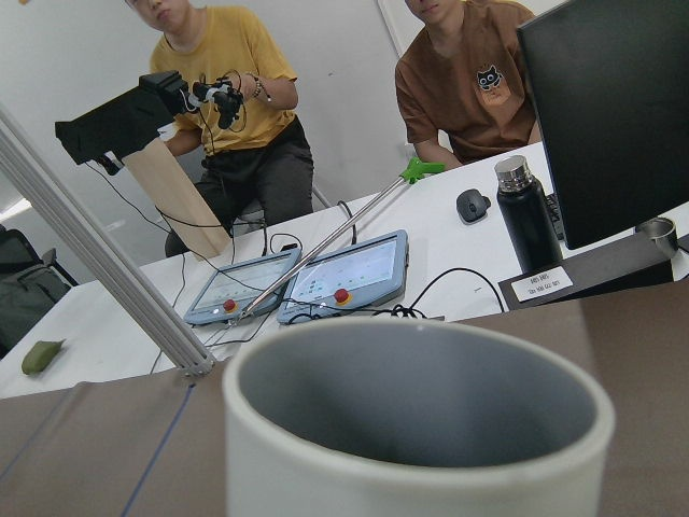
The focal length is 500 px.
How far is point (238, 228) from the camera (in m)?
1.796
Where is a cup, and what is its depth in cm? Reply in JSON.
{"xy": [357, 417], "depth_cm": 15.0}
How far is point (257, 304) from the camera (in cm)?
115.4
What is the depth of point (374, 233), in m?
1.261
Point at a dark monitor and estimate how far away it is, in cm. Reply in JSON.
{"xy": [606, 59], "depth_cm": 54.7}
